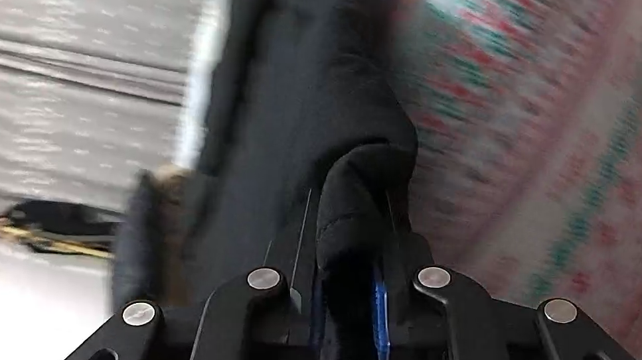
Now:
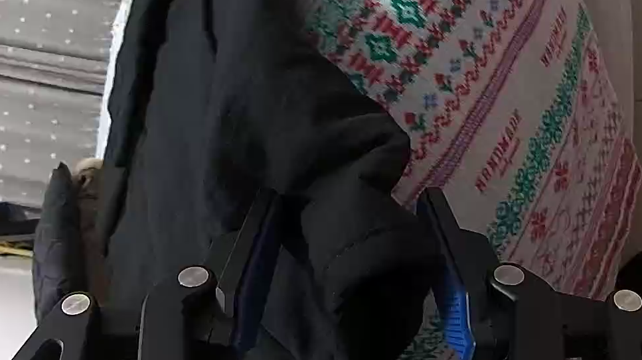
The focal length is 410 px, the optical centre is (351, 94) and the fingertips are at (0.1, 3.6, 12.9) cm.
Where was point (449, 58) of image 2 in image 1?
[533, 83]
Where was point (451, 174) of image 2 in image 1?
[533, 189]
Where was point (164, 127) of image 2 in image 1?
[262, 139]
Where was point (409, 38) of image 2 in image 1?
[497, 65]
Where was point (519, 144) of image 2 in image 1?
[592, 161]
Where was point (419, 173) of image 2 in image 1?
[507, 188]
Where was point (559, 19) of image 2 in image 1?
[629, 43]
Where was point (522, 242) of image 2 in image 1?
[590, 252]
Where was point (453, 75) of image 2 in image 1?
[536, 99]
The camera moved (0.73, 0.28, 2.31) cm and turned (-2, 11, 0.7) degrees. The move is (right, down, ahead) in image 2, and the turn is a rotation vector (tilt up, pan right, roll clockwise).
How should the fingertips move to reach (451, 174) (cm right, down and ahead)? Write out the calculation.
Match in image 1: (533, 189)
Lens distortion: too large to triangulate
Depth ~ 15.7 cm
Right of the camera ~ 3.9 cm
Down from the camera ~ 3.2 cm
From the fingertips = (right, down, depth) - fingertips = (3.9, 3.2, 15.7) - (0.1, 3.6, 12.9) = (3.8, -0.4, 2.8) cm
Between the fingers? no
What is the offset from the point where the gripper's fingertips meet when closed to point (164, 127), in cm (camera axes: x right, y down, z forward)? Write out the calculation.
Match in image 1: (262, 139)
Lens distortion: too large to triangulate
Depth ~ 32.1 cm
Right of the camera ~ -15.9 cm
Down from the camera ~ 2.8 cm
From the fingertips = (right, down, depth) - fingertips = (-15.9, 2.8, 32.1) - (0.1, 3.6, 12.9) = (-16.0, -0.8, 19.2) cm
Between the fingers? no
